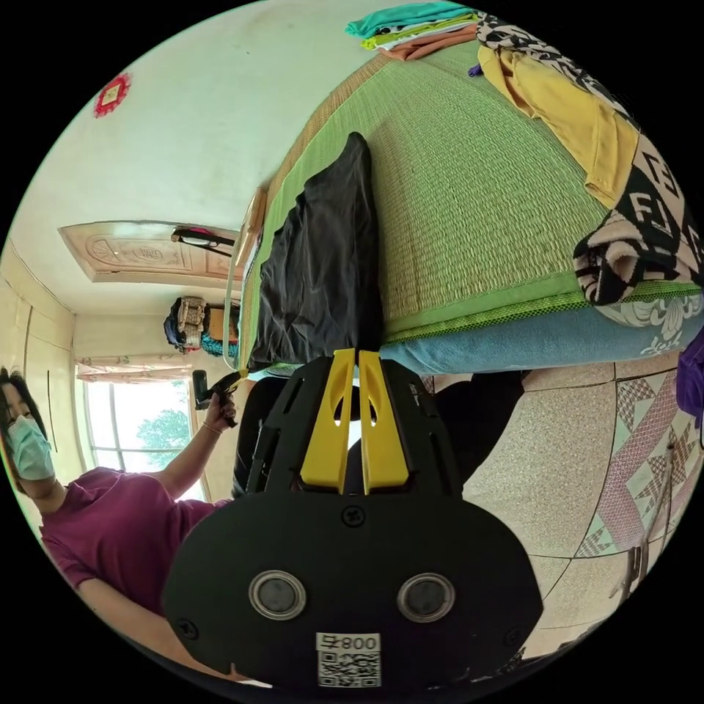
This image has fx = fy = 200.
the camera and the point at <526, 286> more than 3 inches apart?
yes
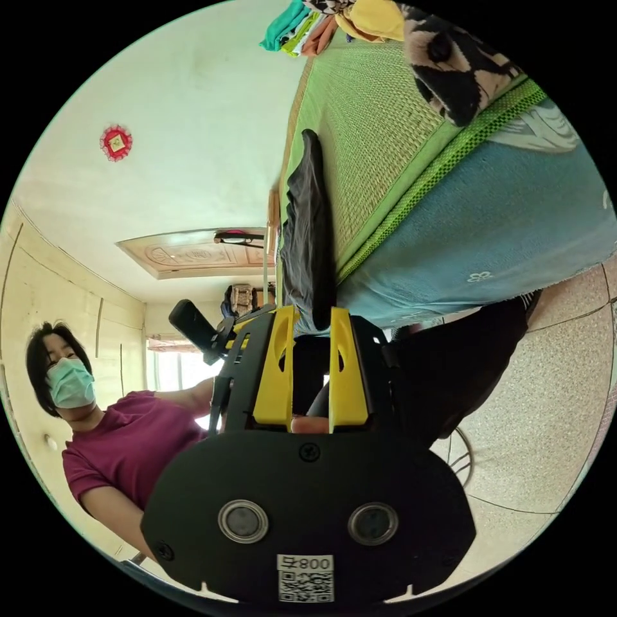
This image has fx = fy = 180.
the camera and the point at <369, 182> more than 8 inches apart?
no
